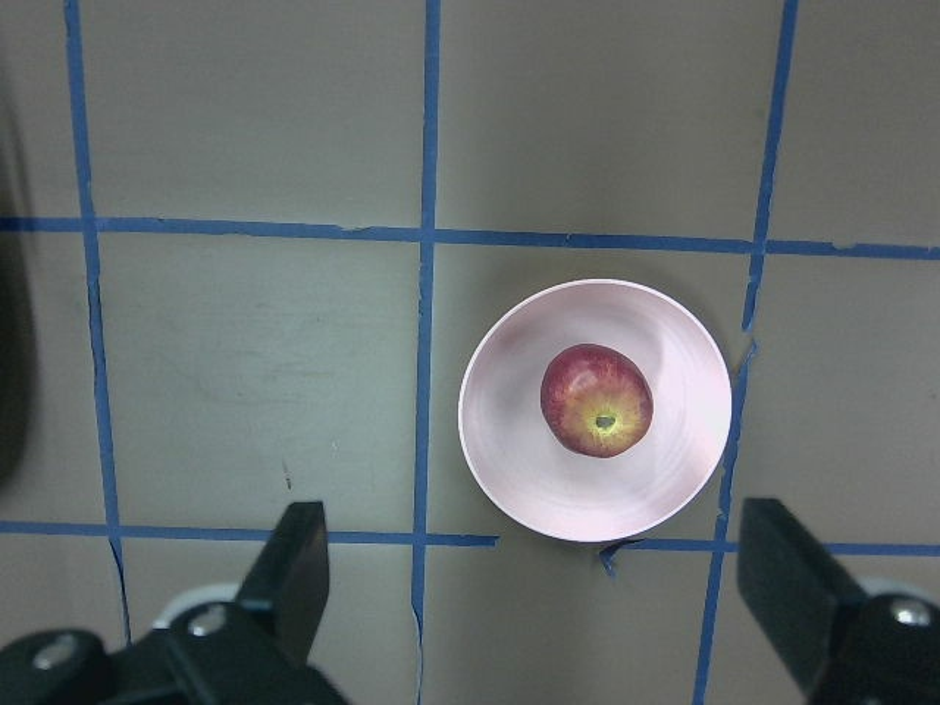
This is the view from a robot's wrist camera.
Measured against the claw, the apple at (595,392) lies right.
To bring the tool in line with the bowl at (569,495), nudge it right.
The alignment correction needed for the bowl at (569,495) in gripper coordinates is 0.047 m to the right and 0.144 m down.
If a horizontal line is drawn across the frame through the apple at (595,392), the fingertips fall below it.
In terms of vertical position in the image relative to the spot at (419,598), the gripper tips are further up.
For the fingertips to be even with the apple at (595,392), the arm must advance 0.275 m.
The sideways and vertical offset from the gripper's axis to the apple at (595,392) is 0.054 m to the right and 0.045 m down.
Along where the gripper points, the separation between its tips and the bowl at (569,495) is 0.341 m.
